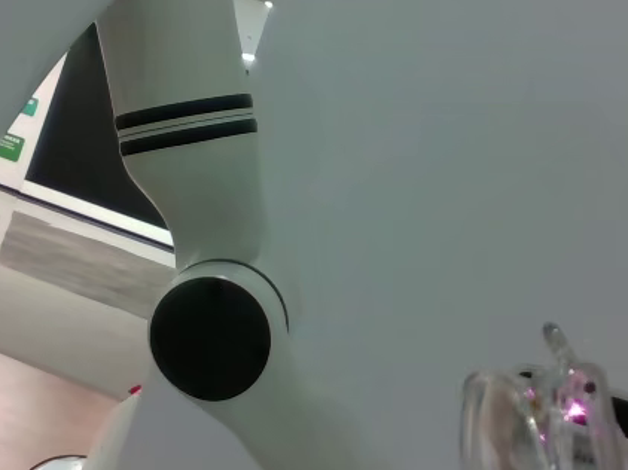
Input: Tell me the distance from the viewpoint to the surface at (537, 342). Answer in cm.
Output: 71.8 centimeters
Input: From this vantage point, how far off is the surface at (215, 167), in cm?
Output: 43.1 centimeters
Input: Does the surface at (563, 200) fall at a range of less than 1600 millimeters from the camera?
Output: Yep
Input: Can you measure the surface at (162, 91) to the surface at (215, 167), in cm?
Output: 4.3 centimeters
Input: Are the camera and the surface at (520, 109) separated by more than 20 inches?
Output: Yep
